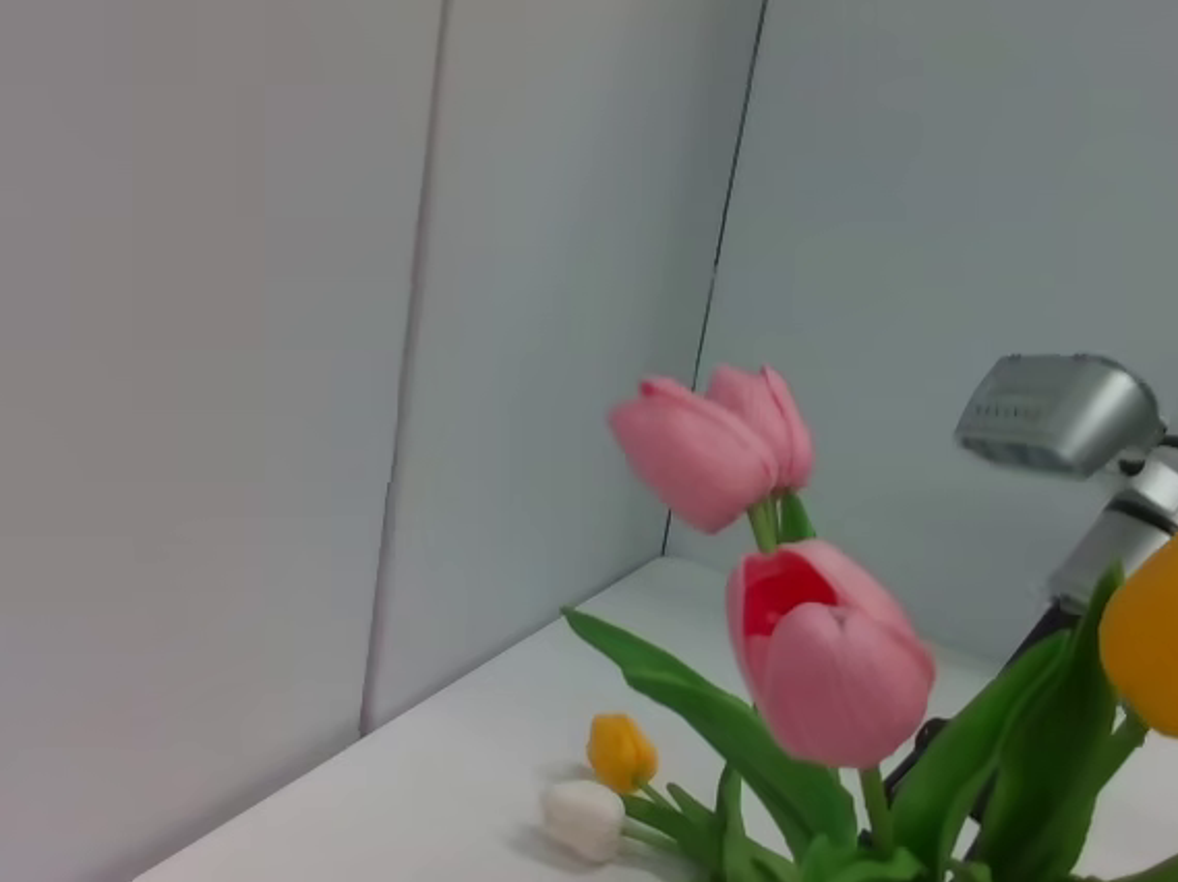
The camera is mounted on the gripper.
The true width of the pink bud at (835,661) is 3.0 cm.
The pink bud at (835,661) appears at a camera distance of 21.6 cm.
